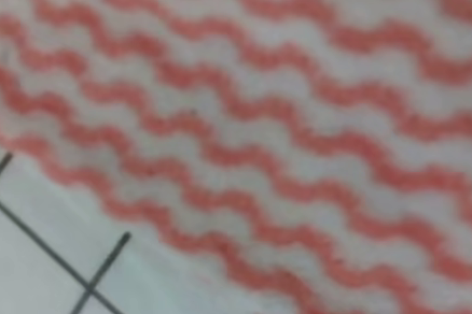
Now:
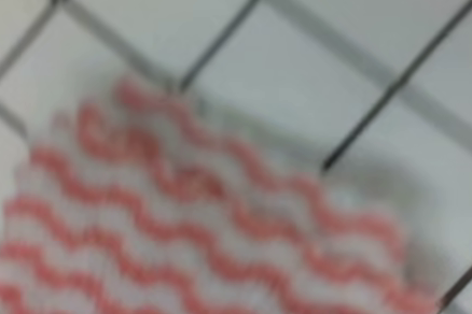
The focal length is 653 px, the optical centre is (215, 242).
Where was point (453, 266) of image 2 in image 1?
out of view
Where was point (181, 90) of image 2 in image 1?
out of view
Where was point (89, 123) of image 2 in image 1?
out of view
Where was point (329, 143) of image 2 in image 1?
out of view
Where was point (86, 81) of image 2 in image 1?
out of view
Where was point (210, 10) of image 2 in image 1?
out of view
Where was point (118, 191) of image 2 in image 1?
out of view
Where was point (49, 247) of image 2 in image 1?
out of view
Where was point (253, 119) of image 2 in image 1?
out of view
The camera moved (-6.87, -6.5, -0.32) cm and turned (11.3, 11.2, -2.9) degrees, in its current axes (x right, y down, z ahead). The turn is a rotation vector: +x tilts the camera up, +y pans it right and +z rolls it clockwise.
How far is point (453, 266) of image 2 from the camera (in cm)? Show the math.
In image 1: out of view, so can't triangulate
Depth: about 20.3 cm
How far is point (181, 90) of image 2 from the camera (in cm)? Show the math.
In image 1: out of view, so can't triangulate
Depth: about 21.7 cm
